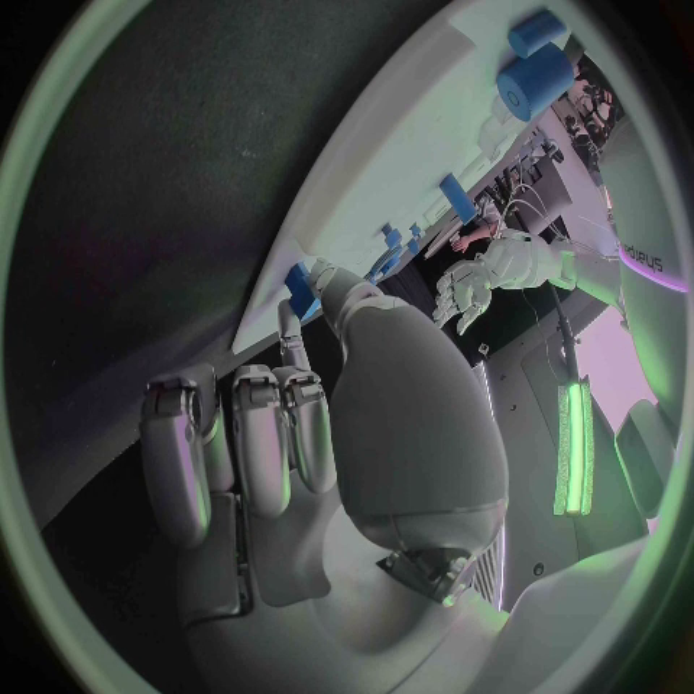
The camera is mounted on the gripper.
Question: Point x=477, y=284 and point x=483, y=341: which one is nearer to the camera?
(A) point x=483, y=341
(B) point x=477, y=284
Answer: B

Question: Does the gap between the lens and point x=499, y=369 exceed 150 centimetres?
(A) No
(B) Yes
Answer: B

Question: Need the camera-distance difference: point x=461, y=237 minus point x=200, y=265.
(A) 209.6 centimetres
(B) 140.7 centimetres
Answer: B

